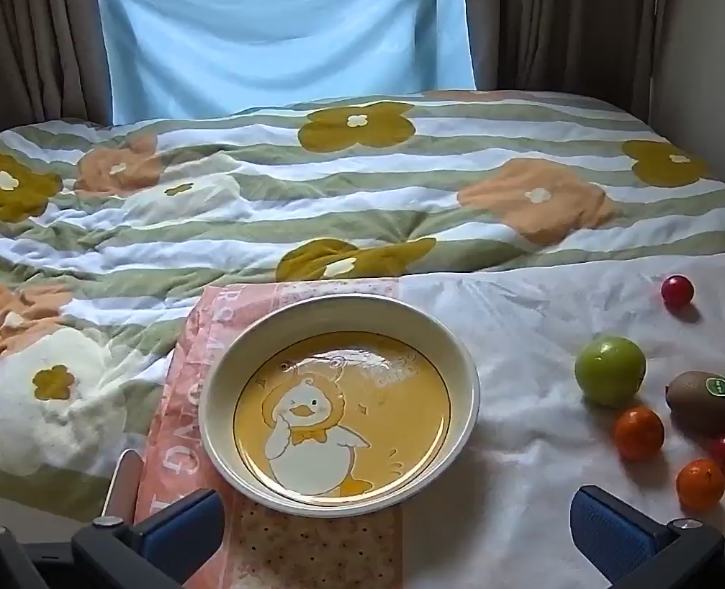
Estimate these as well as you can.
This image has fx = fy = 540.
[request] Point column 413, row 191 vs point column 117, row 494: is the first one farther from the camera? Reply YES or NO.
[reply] YES
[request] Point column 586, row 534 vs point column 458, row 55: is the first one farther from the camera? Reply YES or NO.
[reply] NO
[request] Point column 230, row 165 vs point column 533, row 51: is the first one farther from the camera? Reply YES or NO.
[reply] NO
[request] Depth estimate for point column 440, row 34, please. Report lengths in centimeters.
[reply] 153.4
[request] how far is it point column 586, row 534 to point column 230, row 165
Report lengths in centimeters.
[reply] 108.8
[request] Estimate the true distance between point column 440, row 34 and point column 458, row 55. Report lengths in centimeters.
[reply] 9.2
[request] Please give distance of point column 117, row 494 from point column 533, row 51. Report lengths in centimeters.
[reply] 155.0
